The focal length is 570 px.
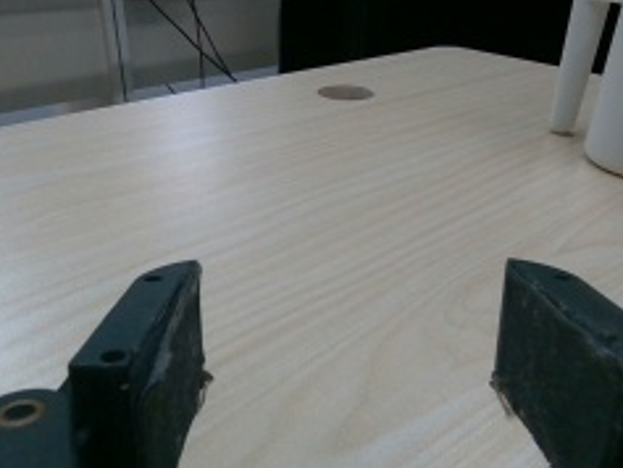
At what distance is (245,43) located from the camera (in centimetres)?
184.2

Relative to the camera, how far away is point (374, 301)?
224 mm

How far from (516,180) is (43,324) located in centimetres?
26.2

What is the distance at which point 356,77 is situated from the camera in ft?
1.765

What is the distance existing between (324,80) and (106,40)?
4.081 feet

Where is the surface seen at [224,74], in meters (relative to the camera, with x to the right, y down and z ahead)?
(-0.274, -0.500, 1.819)

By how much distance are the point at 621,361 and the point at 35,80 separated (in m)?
1.659

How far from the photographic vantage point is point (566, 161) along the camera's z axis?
0.365m

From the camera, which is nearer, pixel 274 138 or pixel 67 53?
pixel 274 138

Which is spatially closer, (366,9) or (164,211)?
(164,211)

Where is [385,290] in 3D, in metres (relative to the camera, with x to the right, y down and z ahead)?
(0.030, 0.023, 0.232)

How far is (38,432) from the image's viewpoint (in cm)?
6.0

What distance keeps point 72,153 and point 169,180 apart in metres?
0.076

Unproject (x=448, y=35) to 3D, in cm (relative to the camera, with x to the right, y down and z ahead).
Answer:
(29.6, -43.0, 126.0)

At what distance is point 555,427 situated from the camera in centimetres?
8.5

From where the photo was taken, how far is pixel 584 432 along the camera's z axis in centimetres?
7.7

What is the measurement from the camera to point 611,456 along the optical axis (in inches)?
2.81

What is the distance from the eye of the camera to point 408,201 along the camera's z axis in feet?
1.004

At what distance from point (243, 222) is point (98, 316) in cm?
9.1

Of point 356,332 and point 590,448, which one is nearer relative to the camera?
point 590,448

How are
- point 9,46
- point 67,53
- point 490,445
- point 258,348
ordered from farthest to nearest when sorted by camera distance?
point 67,53 → point 9,46 → point 258,348 → point 490,445

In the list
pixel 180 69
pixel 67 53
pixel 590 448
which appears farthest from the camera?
pixel 180 69

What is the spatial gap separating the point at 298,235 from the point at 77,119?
22.6cm
